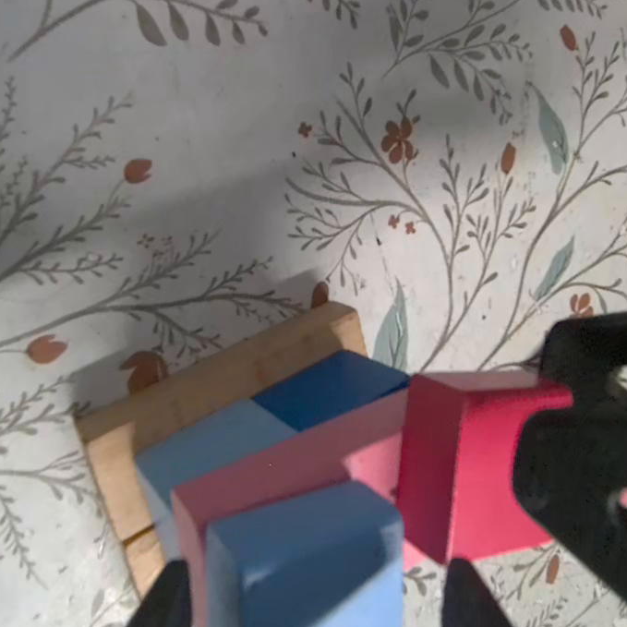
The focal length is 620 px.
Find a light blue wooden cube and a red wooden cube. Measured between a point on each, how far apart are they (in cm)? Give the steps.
Light blue wooden cube: pixel (305, 558), depth ≈ 9.6 cm
Red wooden cube: pixel (471, 412), depth ≈ 11.0 cm
Gap across the image ≈ 3.4 cm
Depth gap = 11.0 - 9.6 = 1.4 cm
Straight-line distance = sqrt(gap across the image^2 + depth gap^2) = sqrt(3.4^2 + 1.4^2) = 3.7 cm
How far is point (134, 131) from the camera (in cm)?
15.1
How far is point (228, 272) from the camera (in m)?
0.166
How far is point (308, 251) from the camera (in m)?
0.178
